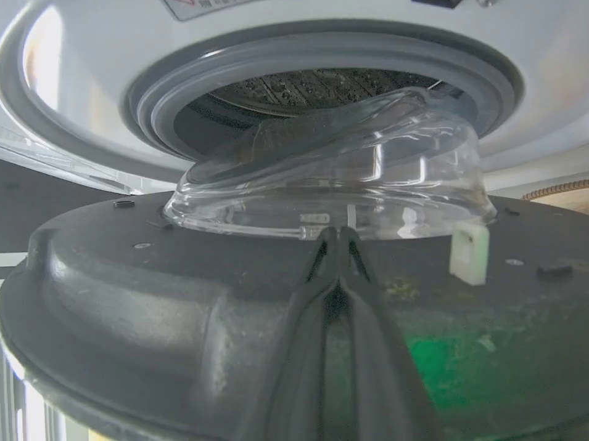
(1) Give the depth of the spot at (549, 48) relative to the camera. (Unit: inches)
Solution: Somewhere near 5.3 in.
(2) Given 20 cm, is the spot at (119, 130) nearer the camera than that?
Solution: No
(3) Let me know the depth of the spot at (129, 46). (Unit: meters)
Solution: Somewhere near 0.147 m.
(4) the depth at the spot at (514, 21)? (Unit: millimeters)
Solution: 119 mm.
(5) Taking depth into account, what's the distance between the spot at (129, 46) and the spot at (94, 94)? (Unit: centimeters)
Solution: I get 6.9 cm.
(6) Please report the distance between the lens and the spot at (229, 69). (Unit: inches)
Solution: Approximately 6.4 in.
